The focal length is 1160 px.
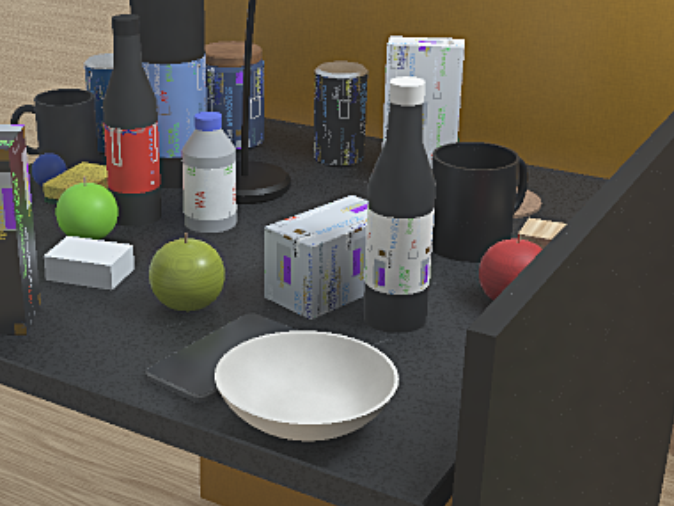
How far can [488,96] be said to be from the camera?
5.143 feet

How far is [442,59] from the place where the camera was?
1361 mm

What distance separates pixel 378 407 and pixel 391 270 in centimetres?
19.7

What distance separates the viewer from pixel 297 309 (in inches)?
43.77

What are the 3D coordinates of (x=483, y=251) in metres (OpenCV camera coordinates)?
(0.151, -0.002, 1.228)

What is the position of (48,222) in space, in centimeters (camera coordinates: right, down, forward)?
(-33.0, -3.5, 130.2)

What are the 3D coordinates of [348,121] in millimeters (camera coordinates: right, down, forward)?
(14, -164, 1459)

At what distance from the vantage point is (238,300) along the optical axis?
113.5 centimetres

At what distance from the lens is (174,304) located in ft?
3.566

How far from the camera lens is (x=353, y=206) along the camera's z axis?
1162 millimetres

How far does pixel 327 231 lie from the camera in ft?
3.619

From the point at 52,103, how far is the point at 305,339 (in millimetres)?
624

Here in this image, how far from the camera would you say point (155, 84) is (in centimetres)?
135.5

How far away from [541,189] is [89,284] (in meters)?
0.578

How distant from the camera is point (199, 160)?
125.2 cm
